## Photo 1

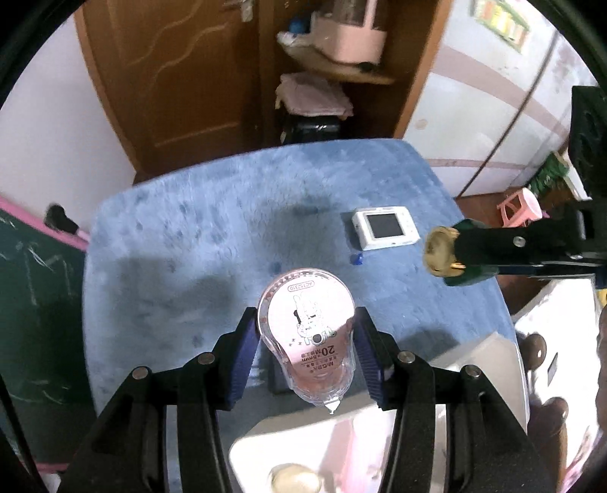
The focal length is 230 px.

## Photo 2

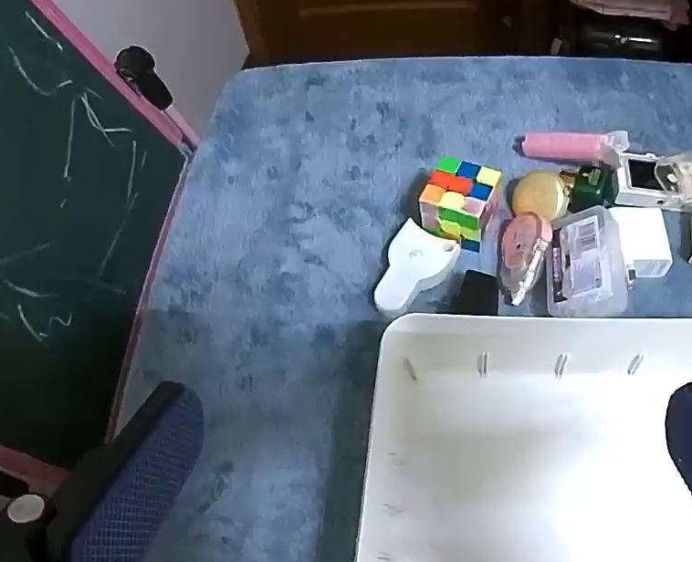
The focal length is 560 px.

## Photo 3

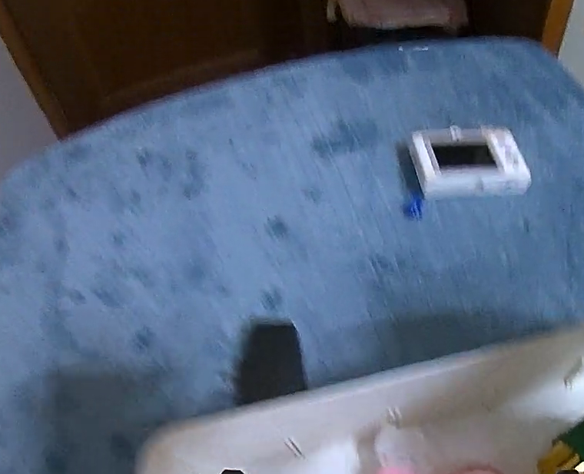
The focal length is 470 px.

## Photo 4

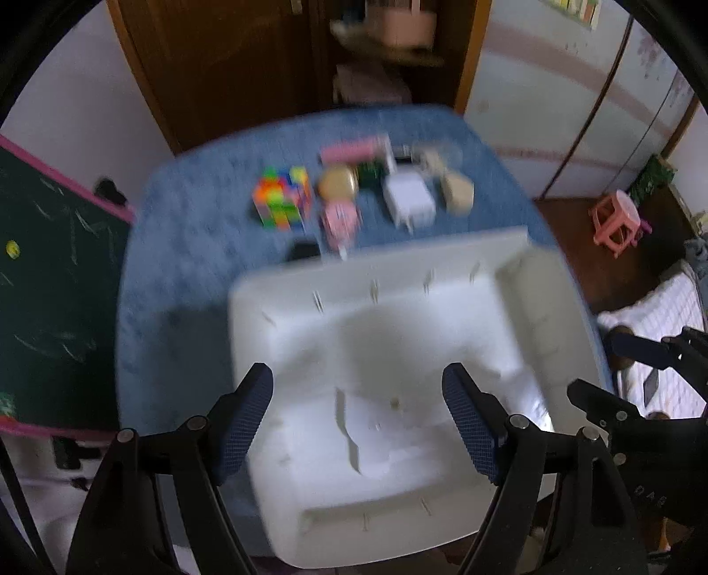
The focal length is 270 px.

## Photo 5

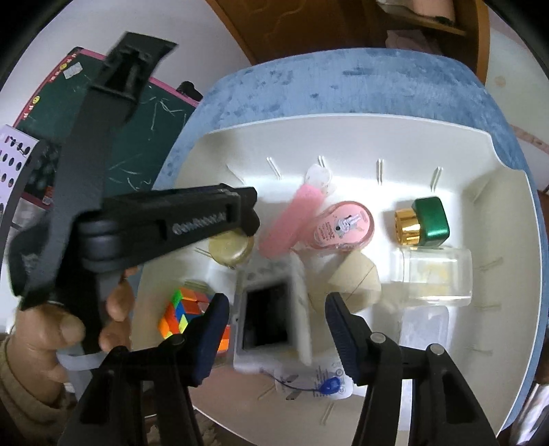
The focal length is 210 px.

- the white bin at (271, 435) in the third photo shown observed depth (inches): 9
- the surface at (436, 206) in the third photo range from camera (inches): 14
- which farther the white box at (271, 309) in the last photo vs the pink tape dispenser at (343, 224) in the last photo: pink tape dispenser
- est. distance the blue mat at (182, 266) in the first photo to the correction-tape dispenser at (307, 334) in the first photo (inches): 9
